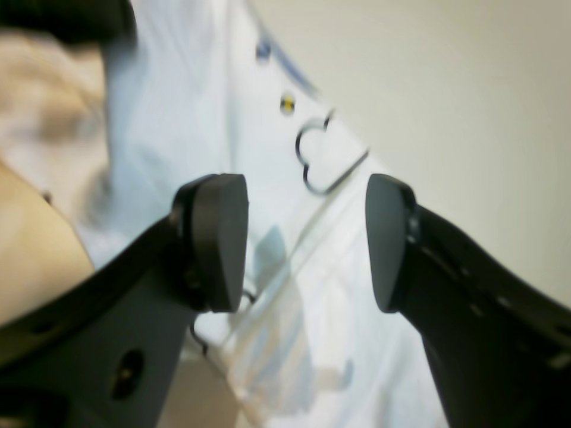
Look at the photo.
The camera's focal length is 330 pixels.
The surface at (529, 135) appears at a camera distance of 23.5 cm.
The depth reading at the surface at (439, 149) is 22.9 cm.
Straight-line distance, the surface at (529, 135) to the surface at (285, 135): 19.1 cm.
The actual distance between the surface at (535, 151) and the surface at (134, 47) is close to 30.0 cm.
